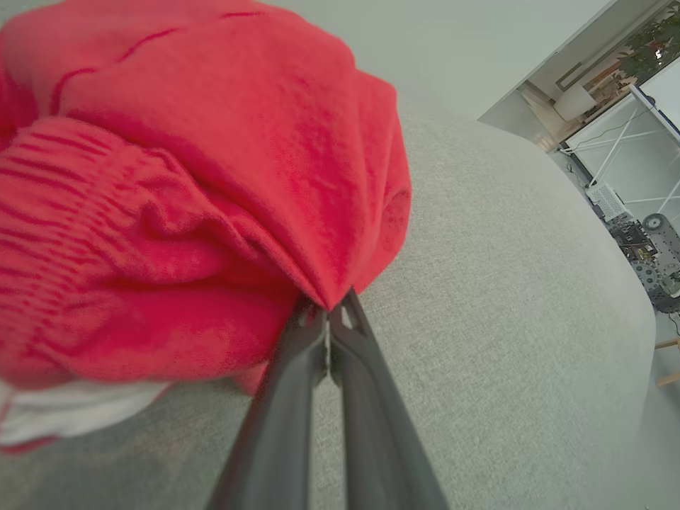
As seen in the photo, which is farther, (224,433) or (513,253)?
(513,253)

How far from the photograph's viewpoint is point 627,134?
317.0 centimetres

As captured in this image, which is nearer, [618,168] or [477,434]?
[477,434]

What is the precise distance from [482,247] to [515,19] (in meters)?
0.718

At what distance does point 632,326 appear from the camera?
49.1cm

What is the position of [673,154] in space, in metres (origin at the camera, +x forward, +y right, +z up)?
(2.877, 2.700, 0.813)

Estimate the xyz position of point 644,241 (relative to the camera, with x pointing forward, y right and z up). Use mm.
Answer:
(2490, 2116, 91)

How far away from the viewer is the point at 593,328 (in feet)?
1.236

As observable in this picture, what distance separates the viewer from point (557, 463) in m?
0.222

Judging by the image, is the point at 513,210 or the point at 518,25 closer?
the point at 513,210

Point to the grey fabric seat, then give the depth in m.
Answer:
[499,297], 0.276 m

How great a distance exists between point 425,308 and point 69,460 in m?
0.182

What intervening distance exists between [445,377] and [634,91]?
13.426 ft

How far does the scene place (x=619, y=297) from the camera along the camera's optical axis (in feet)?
1.691

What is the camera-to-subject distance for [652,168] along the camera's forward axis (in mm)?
2981

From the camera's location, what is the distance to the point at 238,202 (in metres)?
0.083

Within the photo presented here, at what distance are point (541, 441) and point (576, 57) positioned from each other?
16.227 feet

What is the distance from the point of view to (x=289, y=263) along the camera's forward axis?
8.5cm
